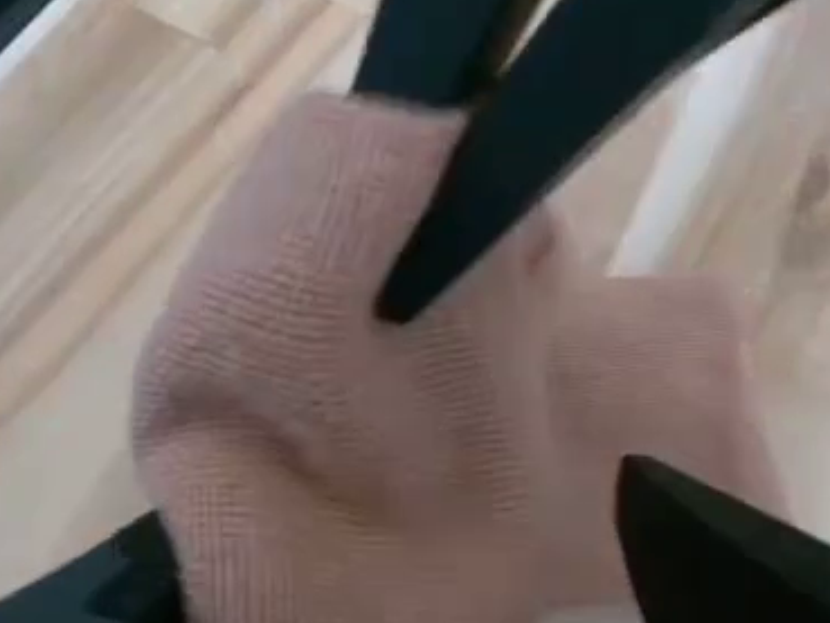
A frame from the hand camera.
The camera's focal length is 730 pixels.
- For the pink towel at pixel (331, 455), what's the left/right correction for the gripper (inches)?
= 0.7 left
